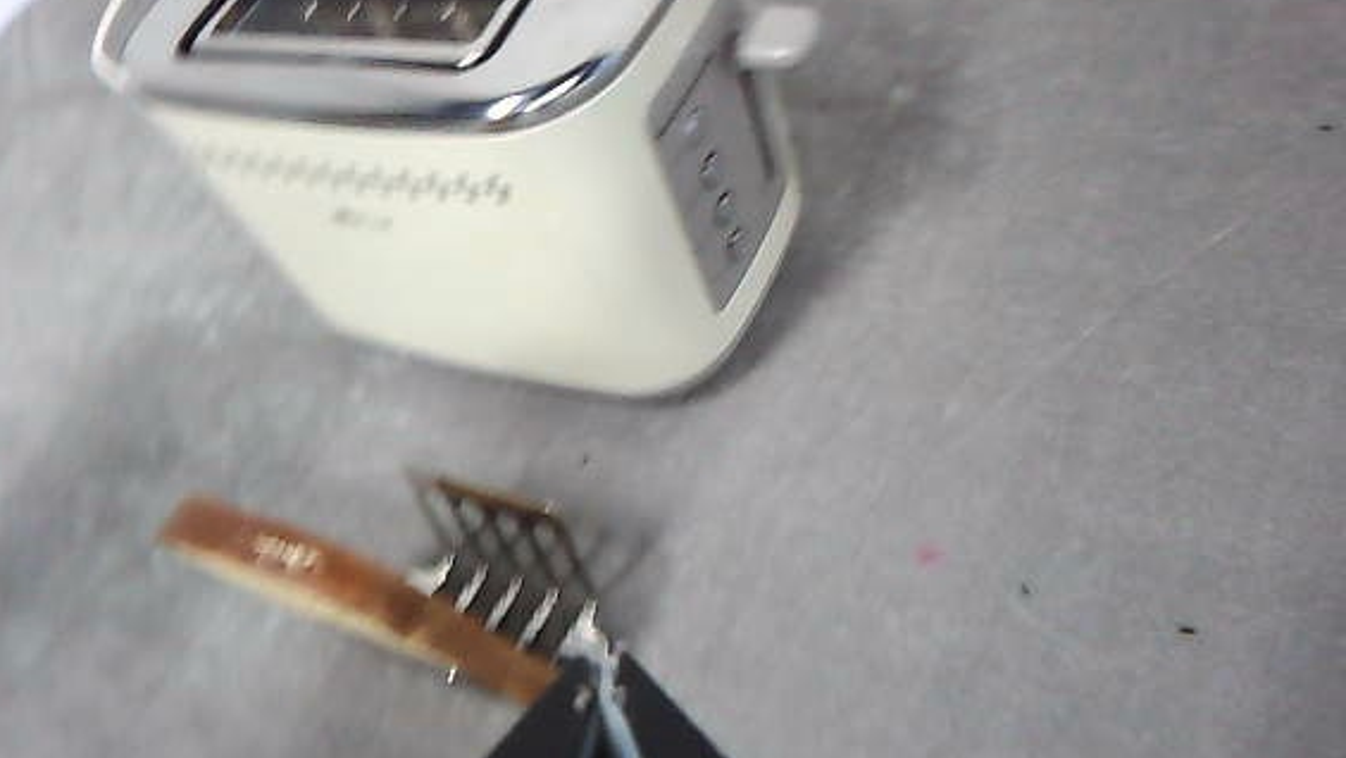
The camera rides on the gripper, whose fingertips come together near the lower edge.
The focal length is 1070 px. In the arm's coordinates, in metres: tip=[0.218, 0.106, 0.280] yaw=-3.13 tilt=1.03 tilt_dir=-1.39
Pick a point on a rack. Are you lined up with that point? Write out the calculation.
Rack: pixel (494, 556)
Going straight down, the gripper lands: below the picture
Error right in the picture ≈ -0.122 m
Error up in the picture ≈ 0.203 m
Picture right, in the arm's axes = (cos(yaw), sin(yaw)) = (cos(-3.13), sin(-3.13)) = (-1.000, -0.012)
Picture up, in the arm's axes = (-sin(yaw), cos(yaw)) = (0.012, -1.000)
Move = error right * picture right + error up * picture up = -0.122 * (-1.000, -0.012) + 0.203 * (0.012, -1.000) = (0.124, -0.202) m
Goal = tip + move = (0.218, 0.106) + (0.124, -0.202) = (0.342, -0.096) m
Distance to move = sqrt(0.124^2 + (-0.202)^2) = 0.237 m
Lined up (within 0.02 m)? 0.237 >= 0.02, so no
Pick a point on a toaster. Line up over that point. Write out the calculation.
Toaster: pixel (489, 194)
Going straight down, the gripper lands: below the picture
Error right in the picture ≈ -0.075 m
Error up in the picture ≈ 0.257 m
Picture right, in the arm's axes = (cos(yaw), sin(yaw)) = (cos(-3.13), sin(-3.13)) = (-1.000, -0.012)
Picture up, in the arm's axes = (-sin(yaw), cos(yaw)) = (0.012, -1.000)
Move = error right * picture right + error up * picture up = -0.075 * (-1.000, -0.012) + 0.257 * (0.012, -1.000) = (0.078, -0.256) m
Goal = tip + move = (0.218, 0.106) + (0.078, -0.256) = (0.296, -0.150) m
Distance to move = sqrt(0.078^2 + (-0.256)^2) = 0.268 m
Lined up to begin with (within 0.02 m)? 0.268 >= 0.02, so no
